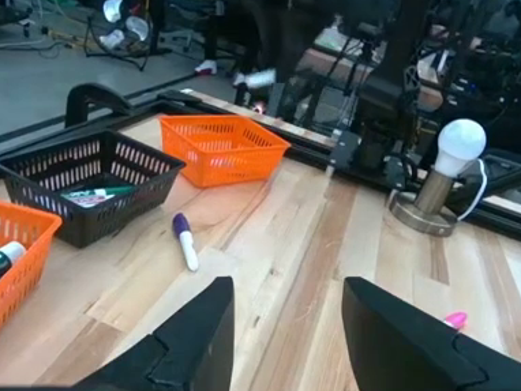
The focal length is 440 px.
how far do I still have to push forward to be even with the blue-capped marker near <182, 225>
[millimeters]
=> 331 mm.
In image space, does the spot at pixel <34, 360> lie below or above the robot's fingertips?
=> In the image, the spot at pixel <34, 360> is below the robot's fingertips.
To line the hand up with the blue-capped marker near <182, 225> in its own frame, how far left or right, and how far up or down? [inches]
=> You'd move 3.3 in left and 4.0 in down.
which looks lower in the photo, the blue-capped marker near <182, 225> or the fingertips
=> The fingertips are lower in the photo.
